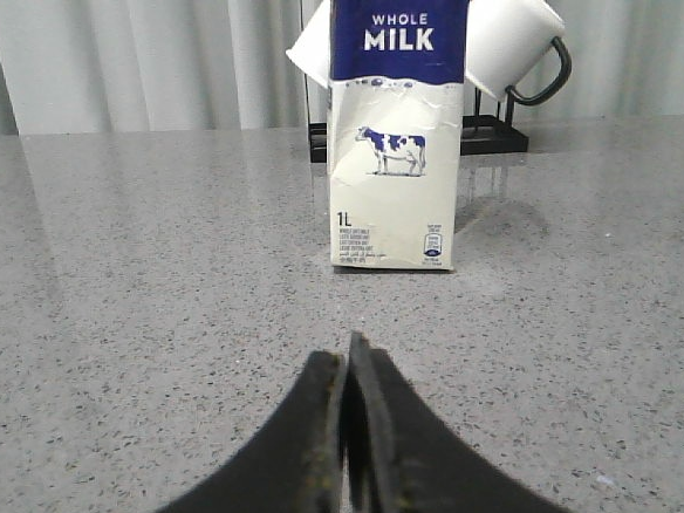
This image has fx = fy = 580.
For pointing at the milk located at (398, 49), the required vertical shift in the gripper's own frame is up.
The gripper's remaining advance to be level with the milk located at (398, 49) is 21.7 cm.
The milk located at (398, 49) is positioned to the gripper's right.
